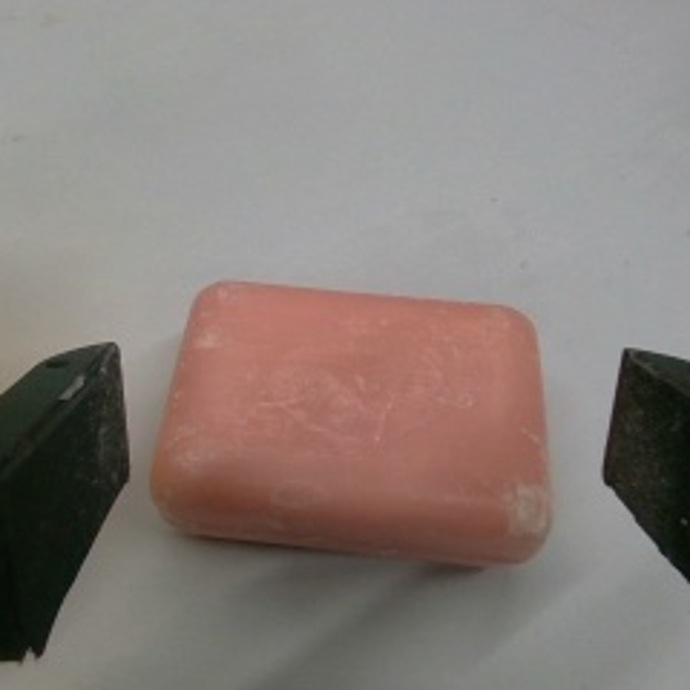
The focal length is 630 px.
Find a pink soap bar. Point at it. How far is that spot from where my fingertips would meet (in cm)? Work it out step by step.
Where the fingertips would meet: pixel (358, 386), depth ≈ 11.4 cm
Pink soap bar: pixel (352, 429), depth ≈ 12.0 cm
Forward = object depth - fingertip depth = 12.0 - 11.4 = 0.6 cm
Right of the fingertips ≈ -0.1 cm
Down from the fingertips ≈ 0.9 cm
Straight-line distance = √(forward² + right² + down²) = √(0.6² + (-0.1)² + 0.9²) = 1.1 cm
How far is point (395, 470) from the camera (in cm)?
11.6
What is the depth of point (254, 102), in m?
0.218
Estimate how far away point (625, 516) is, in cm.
14.1
